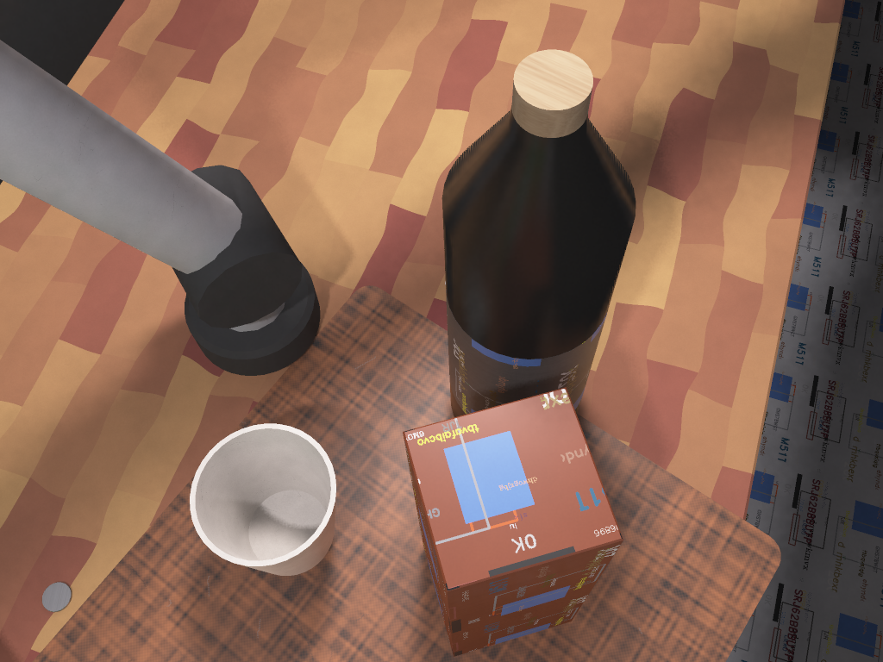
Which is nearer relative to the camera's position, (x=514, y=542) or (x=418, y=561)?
(x=514, y=542)

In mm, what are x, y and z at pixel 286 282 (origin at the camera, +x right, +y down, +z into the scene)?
(-96, -30, 557)

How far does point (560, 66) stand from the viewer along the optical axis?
1.122ft

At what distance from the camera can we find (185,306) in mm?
618

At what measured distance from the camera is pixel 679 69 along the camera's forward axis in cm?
74.5

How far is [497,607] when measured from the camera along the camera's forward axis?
1.396 feet

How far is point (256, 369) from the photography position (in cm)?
61.6

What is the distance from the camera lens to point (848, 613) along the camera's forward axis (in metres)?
1.135

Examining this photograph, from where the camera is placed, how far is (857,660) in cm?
111.0

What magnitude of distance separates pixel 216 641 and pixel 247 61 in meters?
0.469

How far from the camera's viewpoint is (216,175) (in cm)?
54.7

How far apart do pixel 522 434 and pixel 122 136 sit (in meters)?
0.240

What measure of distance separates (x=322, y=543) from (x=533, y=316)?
0.201m

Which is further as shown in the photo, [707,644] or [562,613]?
[707,644]

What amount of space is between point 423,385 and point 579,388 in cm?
13.1

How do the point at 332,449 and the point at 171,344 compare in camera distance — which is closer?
the point at 332,449

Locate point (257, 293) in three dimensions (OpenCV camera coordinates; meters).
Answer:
(-0.113, -0.023, 0.550)
